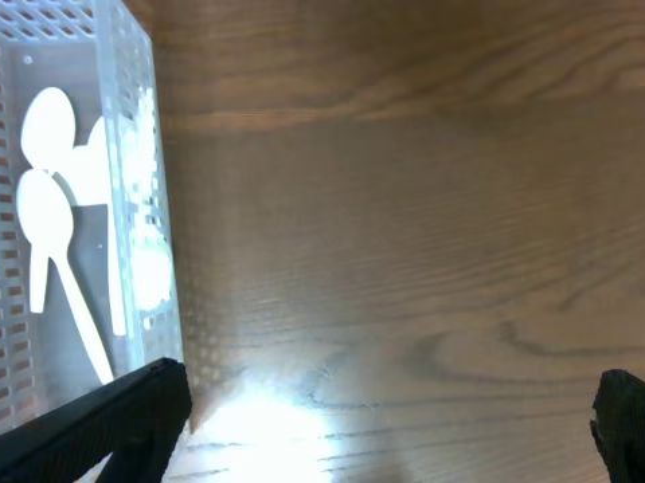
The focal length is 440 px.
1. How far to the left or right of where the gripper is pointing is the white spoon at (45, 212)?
10.1 in left
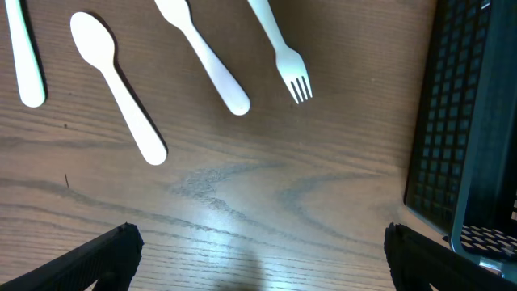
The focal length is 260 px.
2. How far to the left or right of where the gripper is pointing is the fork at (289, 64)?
1.1 in right
